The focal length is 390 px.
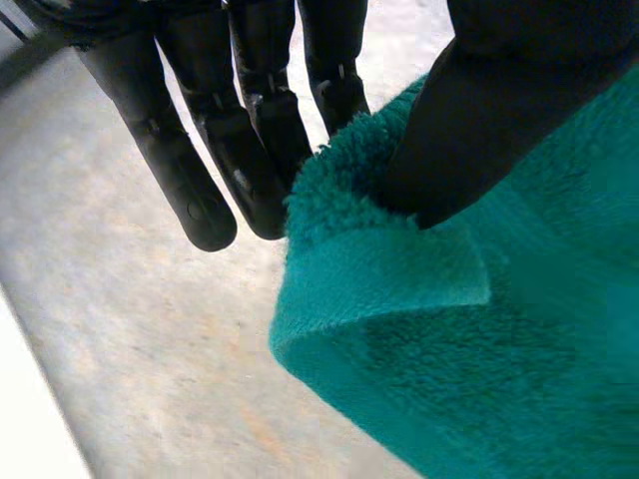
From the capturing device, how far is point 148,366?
2.061ft

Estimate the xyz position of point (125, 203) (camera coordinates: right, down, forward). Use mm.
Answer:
(-401, -82, 801)

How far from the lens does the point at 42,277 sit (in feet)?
2.537

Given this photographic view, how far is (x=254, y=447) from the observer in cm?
53.0

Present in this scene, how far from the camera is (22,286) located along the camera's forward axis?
2.545ft

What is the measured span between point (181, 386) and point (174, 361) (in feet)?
0.140

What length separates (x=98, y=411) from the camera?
61.8cm

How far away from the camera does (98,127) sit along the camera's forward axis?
930 millimetres

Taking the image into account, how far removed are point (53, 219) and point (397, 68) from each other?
0.786 m

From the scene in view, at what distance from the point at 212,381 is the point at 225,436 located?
0.080m

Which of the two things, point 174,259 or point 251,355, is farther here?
point 174,259

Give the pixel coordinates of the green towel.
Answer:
(459, 349)

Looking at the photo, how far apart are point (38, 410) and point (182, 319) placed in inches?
10.81

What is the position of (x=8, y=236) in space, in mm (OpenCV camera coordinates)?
(-679, -15, 844)

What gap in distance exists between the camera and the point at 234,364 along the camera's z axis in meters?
0.589

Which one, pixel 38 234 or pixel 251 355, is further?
pixel 38 234

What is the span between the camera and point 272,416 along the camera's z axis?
21.32 inches
